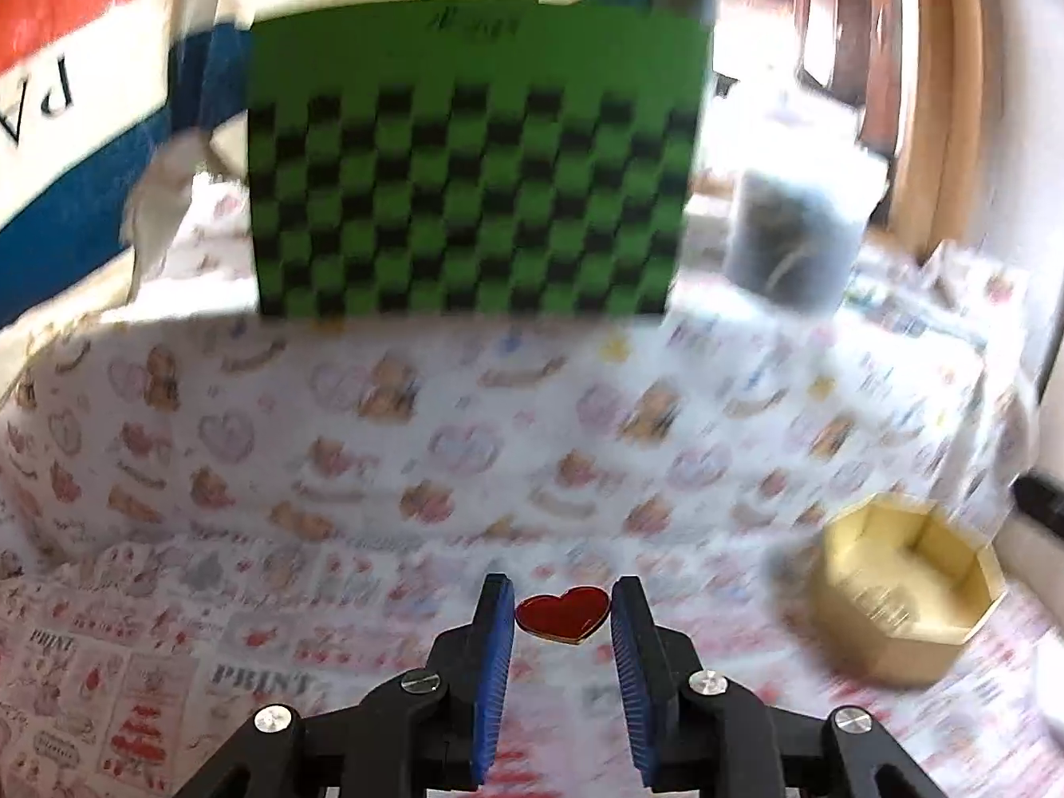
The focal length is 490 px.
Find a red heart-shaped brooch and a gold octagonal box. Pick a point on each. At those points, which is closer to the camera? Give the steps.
Red heart-shaped brooch: pixel (564, 614), depth ≈ 12.8 cm
Gold octagonal box: pixel (907, 593), depth ≈ 25.0 cm
Compare the depths: 12.8 < 25.0
Answer: red heart-shaped brooch
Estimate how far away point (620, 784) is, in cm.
16.9
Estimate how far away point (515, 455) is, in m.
0.256
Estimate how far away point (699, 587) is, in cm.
26.5
